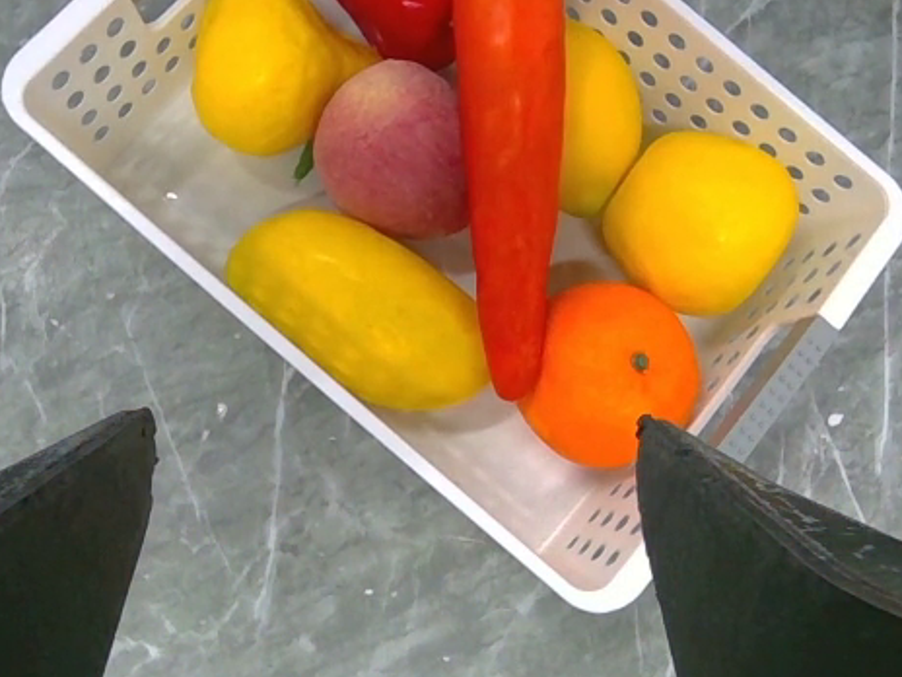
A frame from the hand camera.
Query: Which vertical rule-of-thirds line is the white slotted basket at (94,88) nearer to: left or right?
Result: left
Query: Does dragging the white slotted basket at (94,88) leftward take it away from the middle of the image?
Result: yes
